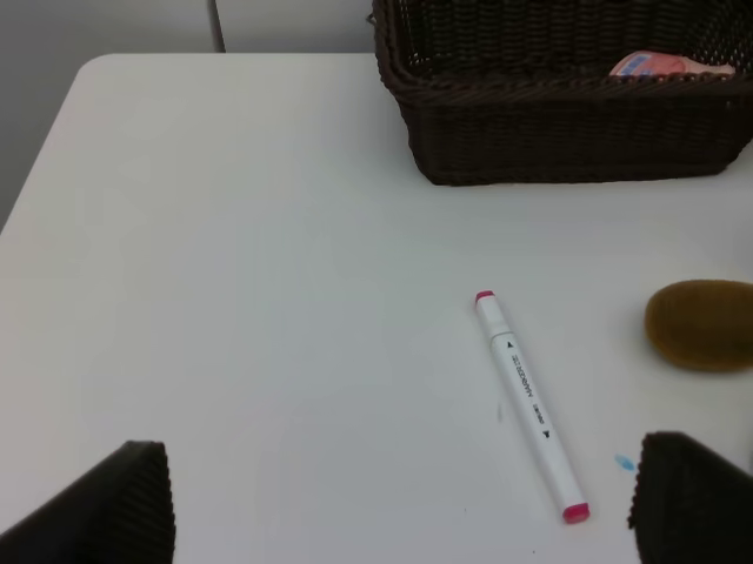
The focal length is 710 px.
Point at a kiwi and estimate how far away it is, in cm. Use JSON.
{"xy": [702, 326], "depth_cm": 42.8}
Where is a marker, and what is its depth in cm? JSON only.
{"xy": [530, 405], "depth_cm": 40.4}
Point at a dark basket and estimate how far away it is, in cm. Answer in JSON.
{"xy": [565, 131], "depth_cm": 50.4}
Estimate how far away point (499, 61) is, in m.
0.670
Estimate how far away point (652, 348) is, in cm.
44.9
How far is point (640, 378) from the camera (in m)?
0.433
